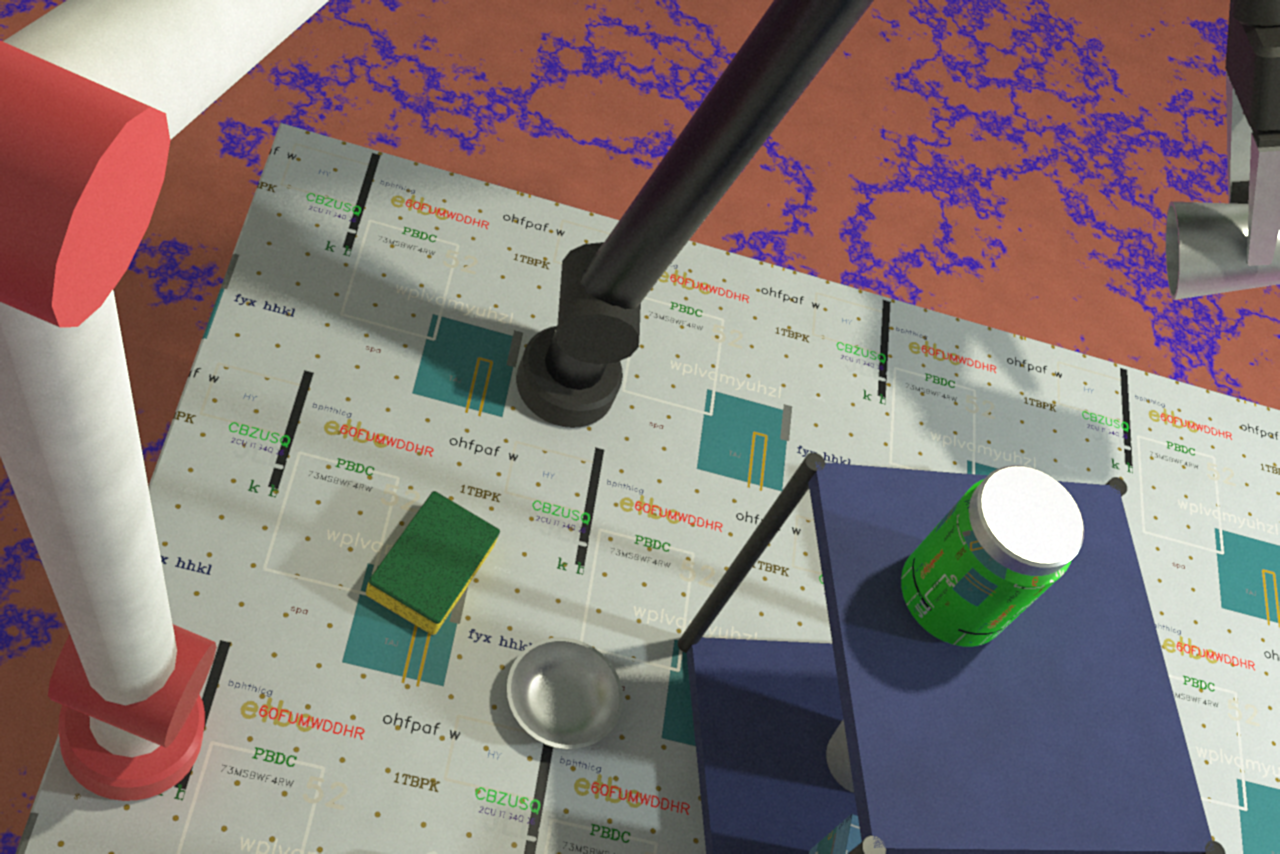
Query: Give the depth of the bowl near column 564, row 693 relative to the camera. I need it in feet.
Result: 4.0
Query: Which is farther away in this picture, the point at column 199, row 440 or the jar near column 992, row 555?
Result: point at column 199, row 440
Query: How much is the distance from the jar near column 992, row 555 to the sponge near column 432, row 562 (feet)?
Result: 1.6
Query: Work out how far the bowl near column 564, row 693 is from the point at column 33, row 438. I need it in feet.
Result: 2.2
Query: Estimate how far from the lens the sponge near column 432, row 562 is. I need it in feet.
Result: 4.0
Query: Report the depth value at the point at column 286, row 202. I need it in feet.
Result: 4.6
